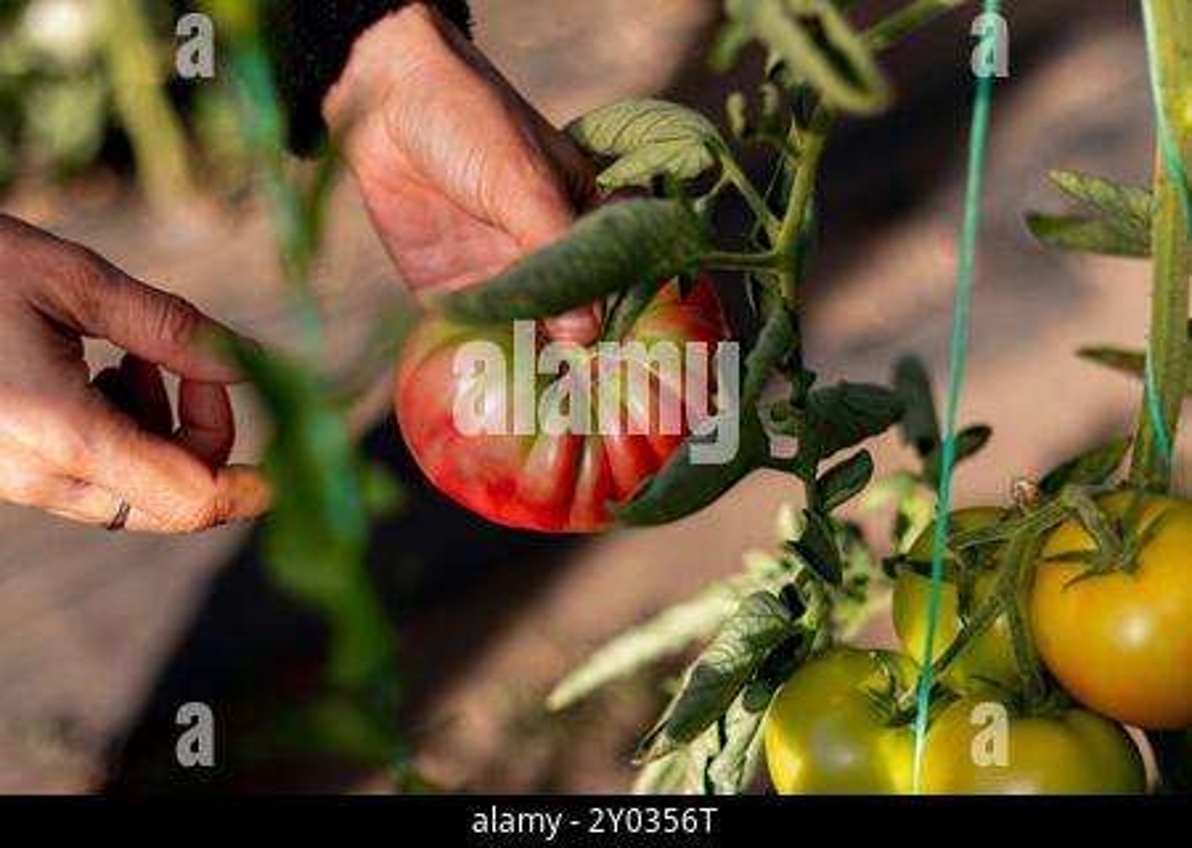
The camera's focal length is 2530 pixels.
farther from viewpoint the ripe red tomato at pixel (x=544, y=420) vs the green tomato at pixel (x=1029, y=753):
The ripe red tomato.
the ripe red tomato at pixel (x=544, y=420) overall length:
118 millimetres.
